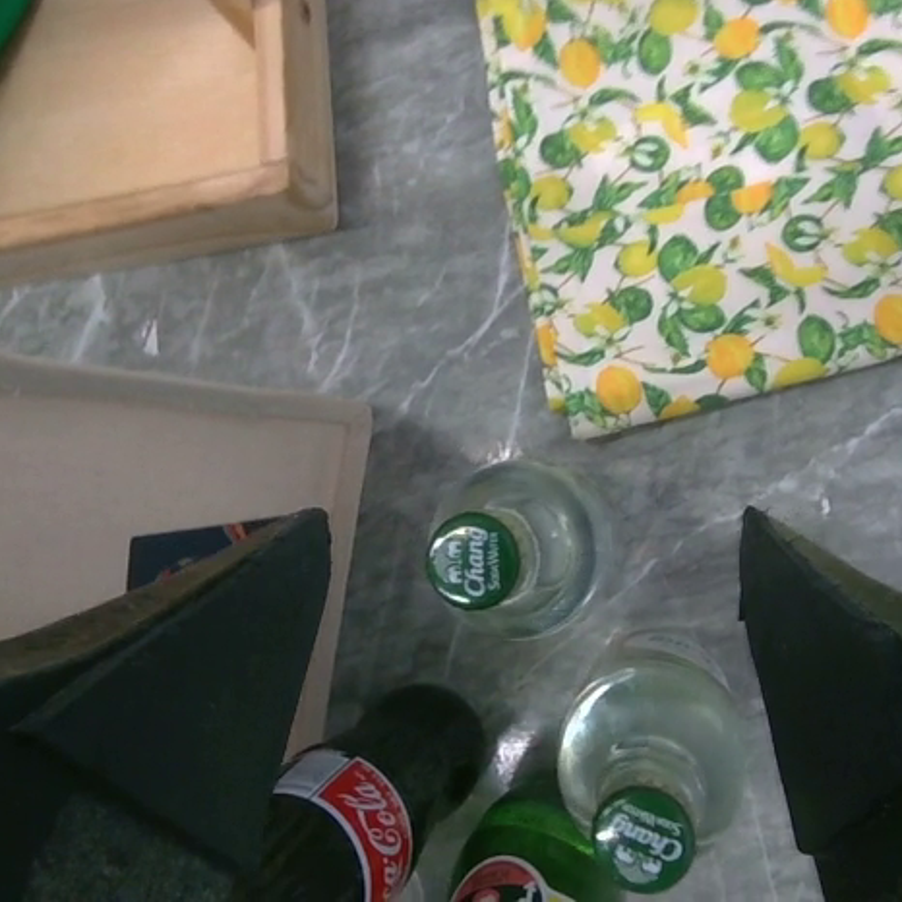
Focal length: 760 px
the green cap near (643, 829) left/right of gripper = right
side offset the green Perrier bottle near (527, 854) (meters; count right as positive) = -0.005
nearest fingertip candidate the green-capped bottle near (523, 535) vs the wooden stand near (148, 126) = green-capped bottle
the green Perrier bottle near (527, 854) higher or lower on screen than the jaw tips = lower
